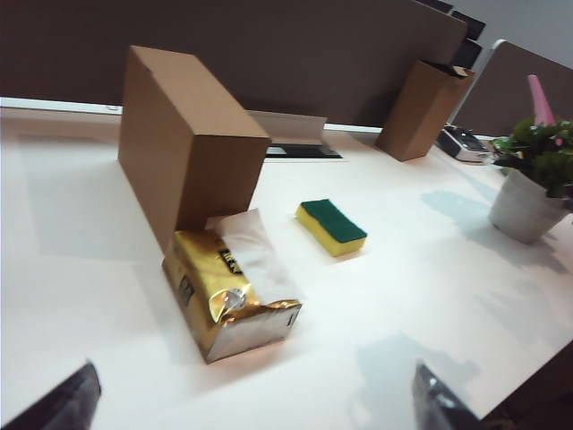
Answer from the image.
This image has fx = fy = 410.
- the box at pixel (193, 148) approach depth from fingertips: 0.323 m.
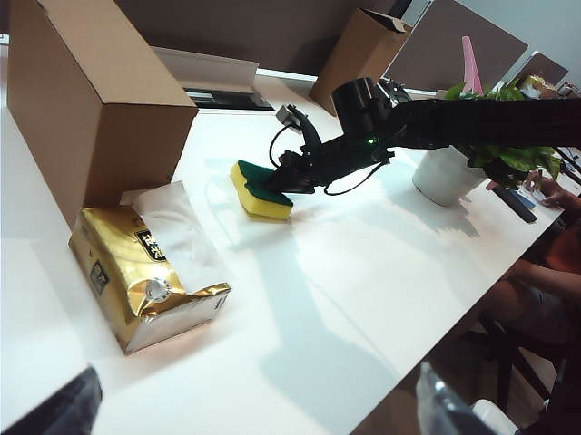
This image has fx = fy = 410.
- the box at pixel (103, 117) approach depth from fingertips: 0.278 m.
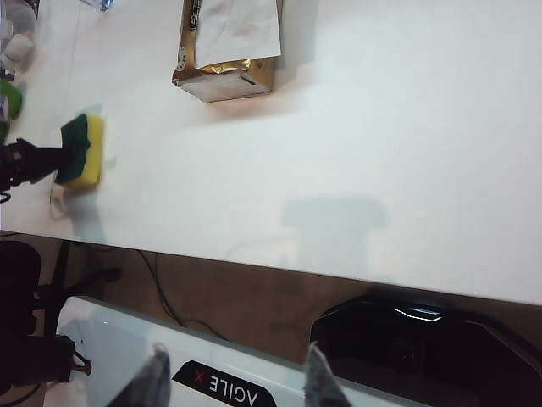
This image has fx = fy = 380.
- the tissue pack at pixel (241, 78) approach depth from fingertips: 0.317 m.
